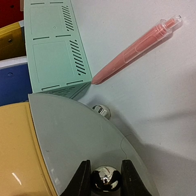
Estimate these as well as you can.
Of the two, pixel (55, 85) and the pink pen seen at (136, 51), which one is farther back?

Pixel (55, 85).

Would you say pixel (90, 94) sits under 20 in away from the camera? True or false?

True.

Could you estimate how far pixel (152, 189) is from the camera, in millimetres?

86 mm.

